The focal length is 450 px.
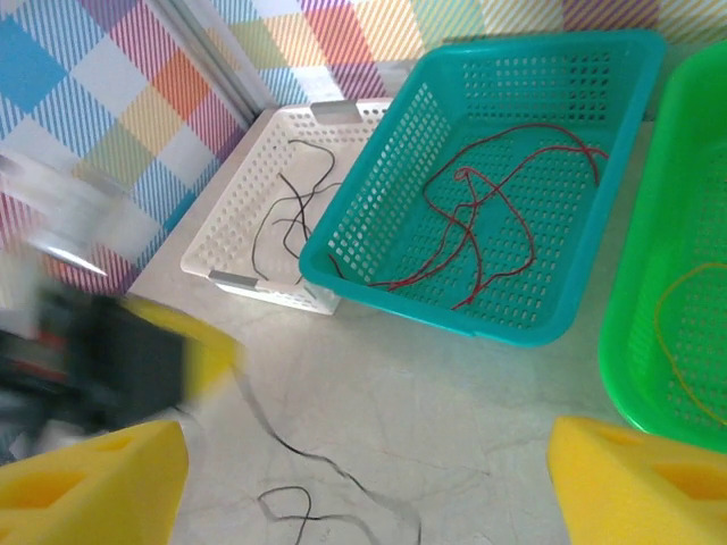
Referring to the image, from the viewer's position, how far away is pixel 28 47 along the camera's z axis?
0.61m

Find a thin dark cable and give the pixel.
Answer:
(301, 453)

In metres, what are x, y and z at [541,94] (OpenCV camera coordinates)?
(0.218, -0.214, 0.529)

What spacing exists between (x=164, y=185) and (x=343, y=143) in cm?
35.7

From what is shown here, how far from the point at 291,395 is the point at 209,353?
0.29 m

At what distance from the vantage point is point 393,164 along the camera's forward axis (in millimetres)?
528

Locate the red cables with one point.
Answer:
(454, 173)

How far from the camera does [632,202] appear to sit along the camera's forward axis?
455 mm

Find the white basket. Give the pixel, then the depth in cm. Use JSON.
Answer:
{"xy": [244, 199], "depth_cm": 64.1}

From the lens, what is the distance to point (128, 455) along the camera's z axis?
75mm

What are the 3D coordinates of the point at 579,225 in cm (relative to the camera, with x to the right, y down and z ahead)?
(22.8, -5.0, 45.7)

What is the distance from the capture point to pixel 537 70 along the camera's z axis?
50.9 cm

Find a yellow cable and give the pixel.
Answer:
[657, 324]

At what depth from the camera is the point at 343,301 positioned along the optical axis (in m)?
0.54

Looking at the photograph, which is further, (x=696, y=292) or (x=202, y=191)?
(x=202, y=191)

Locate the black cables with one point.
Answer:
(301,206)

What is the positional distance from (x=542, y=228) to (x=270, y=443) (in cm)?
37.0

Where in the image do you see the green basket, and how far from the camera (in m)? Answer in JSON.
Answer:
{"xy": [619, 352], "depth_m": 0.299}

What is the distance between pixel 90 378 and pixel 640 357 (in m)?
0.37

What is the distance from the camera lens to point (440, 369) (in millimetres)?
445

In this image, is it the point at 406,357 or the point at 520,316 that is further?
the point at 406,357

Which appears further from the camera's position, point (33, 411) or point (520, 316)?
point (520, 316)

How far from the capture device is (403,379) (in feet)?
1.49
